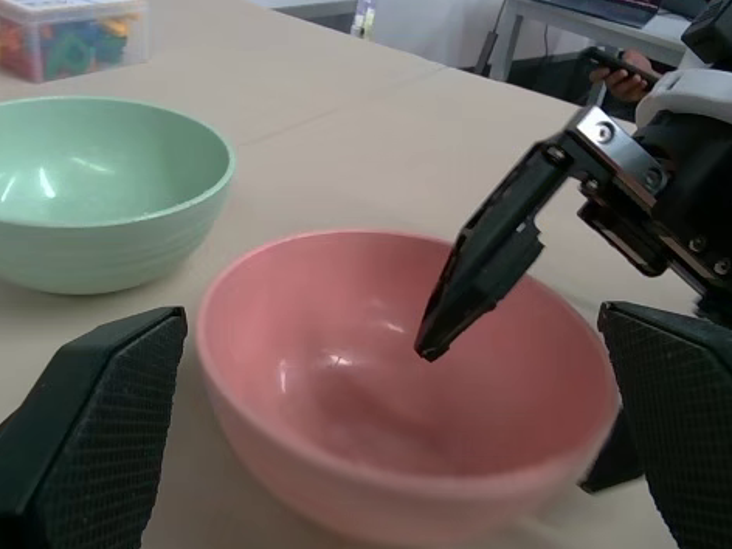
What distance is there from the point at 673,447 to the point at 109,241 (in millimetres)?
214

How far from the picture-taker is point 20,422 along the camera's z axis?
6.3 centimetres

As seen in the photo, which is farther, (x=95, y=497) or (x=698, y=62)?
(x=698, y=62)

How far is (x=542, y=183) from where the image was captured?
181mm

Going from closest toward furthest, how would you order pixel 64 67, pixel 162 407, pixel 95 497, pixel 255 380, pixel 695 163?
1. pixel 95 497
2. pixel 162 407
3. pixel 695 163
4. pixel 255 380
5. pixel 64 67

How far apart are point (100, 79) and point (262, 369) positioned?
385mm

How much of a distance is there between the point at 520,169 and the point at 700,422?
0.404 feet

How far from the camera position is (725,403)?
0.072m

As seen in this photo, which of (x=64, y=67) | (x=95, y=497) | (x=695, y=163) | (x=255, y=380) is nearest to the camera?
(x=95, y=497)

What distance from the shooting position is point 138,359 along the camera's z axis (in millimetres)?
80

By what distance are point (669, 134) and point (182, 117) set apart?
0.235 m

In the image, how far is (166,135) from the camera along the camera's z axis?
12.97 inches

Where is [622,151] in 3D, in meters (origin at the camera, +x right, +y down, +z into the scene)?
(0.073, -0.035, 0.178)

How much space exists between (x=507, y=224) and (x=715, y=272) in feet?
0.212

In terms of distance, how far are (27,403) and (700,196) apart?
0.176 m

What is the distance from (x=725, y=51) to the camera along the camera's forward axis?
194 millimetres

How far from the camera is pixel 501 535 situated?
0.676ft

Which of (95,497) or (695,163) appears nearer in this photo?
(95,497)

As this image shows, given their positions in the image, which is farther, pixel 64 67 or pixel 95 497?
pixel 64 67

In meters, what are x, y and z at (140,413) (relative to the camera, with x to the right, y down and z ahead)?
(-0.030, 0.018, 0.079)

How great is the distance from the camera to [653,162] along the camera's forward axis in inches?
7.11

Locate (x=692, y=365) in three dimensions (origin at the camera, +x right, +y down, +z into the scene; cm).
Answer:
(4.1, 1.2, 7.9)

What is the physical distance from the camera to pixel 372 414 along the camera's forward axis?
0.775 feet
